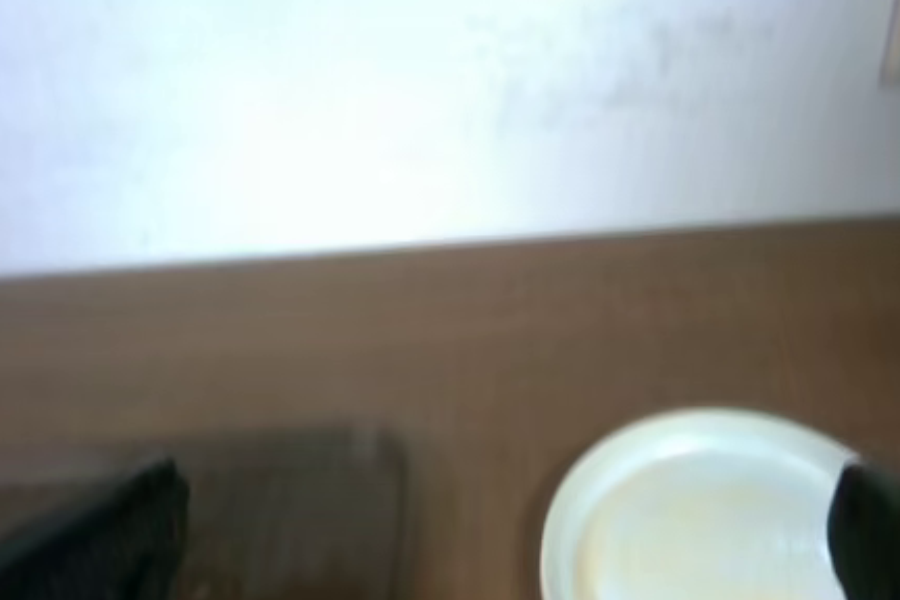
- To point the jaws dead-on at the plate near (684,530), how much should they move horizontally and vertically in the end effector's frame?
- right: 3.7 in, then down: 8.3 in
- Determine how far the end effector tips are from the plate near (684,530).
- 11.7 in
